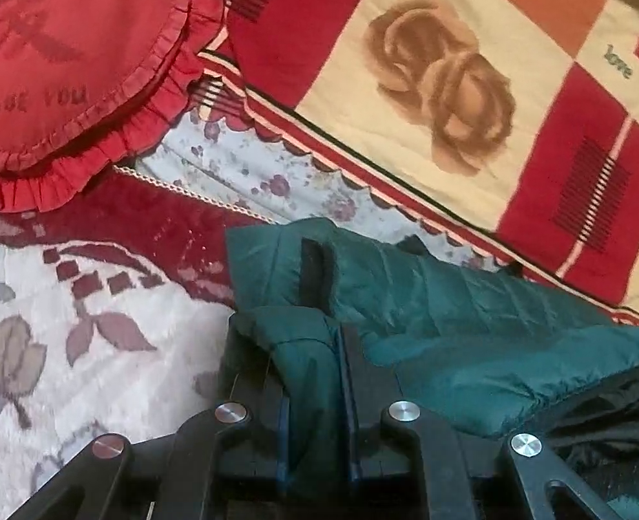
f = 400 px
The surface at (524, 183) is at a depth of 17.4 inches.
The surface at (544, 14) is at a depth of 14.4 inches.
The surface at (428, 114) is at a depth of 16.4 inches.
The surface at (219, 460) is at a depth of 2.7 inches.
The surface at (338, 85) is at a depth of 15.7 inches.
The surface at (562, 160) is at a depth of 17.4 inches.
